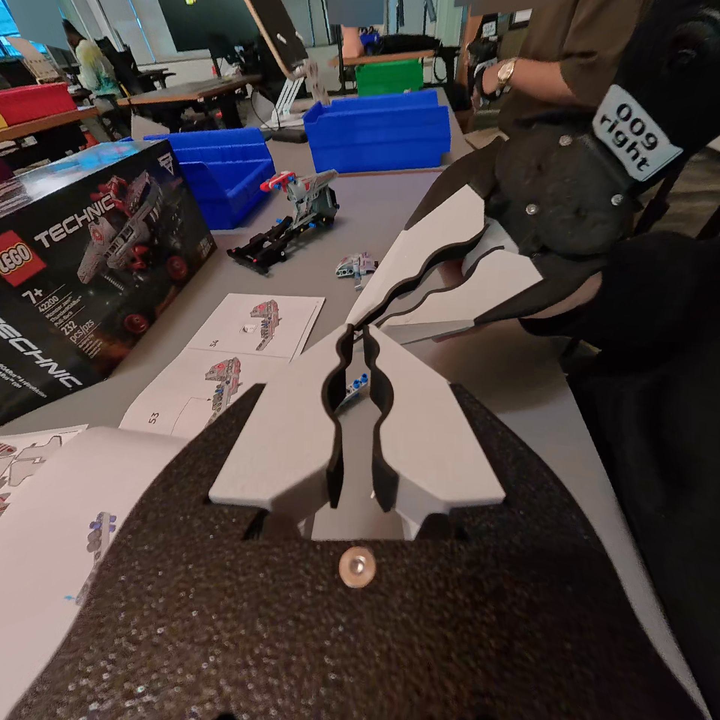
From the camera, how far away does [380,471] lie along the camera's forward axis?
75mm

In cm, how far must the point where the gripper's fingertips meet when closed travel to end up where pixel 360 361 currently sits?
13.1

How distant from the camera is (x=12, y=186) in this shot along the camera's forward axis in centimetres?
27.3

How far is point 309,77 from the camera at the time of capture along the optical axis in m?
1.015

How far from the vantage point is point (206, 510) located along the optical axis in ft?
0.204

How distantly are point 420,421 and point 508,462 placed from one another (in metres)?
0.023

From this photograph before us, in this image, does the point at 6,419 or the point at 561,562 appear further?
the point at 6,419

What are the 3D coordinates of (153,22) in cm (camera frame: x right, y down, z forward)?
(-335.3, -548.9, 491.6)

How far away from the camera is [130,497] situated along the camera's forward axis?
187 millimetres

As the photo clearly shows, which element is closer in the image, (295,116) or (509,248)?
(509,248)

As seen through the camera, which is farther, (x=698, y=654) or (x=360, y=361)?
(x=360, y=361)

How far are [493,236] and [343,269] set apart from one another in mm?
229

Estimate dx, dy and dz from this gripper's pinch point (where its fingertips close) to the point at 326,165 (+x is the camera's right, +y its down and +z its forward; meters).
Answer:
(-0.073, -0.406, 0.499)

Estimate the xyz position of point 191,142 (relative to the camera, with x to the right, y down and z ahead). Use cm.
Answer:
(-33.1, -42.6, 59.3)

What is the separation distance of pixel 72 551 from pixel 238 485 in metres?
0.195

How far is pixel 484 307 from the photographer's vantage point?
0.491 ft

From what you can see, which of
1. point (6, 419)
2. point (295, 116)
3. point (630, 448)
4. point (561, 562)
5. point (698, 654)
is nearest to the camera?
point (561, 562)

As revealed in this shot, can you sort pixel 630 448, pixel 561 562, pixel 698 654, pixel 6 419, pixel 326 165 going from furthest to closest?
pixel 326 165 → pixel 6 419 → pixel 630 448 → pixel 698 654 → pixel 561 562

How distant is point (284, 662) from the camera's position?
40mm

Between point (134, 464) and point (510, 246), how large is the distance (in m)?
0.270

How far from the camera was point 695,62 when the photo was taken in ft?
0.314

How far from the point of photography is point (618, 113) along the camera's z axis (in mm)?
131

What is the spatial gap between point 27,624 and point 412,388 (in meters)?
0.246

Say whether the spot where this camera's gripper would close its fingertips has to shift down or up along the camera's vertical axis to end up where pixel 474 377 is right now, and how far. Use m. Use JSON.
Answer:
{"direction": "down", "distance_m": 0.030}

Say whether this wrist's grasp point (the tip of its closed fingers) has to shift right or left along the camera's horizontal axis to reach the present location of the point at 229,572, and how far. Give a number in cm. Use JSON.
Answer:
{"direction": "left", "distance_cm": 2.1}

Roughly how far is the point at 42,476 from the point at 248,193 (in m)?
0.480

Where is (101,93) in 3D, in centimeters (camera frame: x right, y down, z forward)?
(-283.0, -291.6, 330.2)
